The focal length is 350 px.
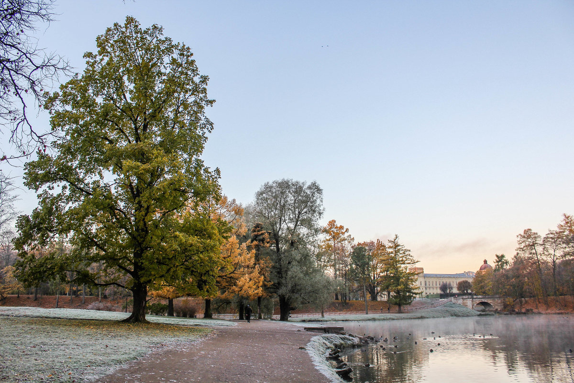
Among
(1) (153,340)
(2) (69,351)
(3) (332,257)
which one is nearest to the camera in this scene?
(2) (69,351)

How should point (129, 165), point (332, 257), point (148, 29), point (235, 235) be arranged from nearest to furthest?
point (129, 165), point (148, 29), point (235, 235), point (332, 257)

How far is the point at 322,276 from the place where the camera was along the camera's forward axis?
3278 centimetres

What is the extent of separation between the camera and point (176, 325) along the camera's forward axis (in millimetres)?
18172

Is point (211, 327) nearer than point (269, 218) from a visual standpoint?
Yes

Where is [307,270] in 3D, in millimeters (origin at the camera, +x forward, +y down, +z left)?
(32594, 7323, -1937)

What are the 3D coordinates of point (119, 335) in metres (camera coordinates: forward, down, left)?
(11.84, 4.88, 5.67)

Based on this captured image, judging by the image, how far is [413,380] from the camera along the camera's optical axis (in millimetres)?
12406

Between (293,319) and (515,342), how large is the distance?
86.3 feet

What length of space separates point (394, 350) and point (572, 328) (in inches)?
949

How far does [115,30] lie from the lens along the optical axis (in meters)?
18.2

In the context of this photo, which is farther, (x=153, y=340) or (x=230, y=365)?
(x=153, y=340)

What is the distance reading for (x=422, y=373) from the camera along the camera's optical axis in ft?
45.2

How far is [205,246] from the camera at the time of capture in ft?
51.5

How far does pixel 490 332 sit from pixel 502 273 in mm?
48157

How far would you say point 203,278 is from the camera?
16.7 m

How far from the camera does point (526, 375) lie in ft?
43.5

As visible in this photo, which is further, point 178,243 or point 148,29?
point 148,29

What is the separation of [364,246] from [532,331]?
39884mm

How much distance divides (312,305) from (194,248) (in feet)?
69.9

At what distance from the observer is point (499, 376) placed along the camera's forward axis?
13.3 metres

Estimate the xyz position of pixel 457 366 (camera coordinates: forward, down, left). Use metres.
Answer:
(15.38, 7.68, -7.47)

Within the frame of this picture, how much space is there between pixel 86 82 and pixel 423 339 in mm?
26779
